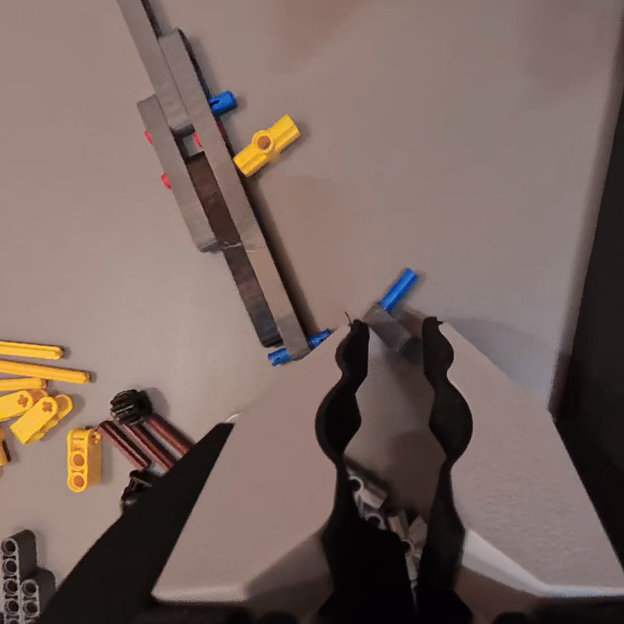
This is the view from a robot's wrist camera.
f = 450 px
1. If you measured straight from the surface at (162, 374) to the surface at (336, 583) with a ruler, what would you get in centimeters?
Approximately 13.1 cm.
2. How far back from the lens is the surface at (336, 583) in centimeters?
I'd say 6.7 cm.
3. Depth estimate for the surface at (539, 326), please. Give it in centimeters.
Depth: 14.5 cm.
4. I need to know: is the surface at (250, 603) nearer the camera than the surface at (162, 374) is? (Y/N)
Y.
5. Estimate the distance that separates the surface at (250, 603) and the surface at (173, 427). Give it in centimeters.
~12.8 cm
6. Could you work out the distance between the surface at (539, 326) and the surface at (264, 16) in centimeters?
Roughly 14.3 cm.
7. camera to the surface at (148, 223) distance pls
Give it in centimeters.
Somewhere near 18.8 cm.
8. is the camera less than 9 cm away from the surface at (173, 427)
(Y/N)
N.
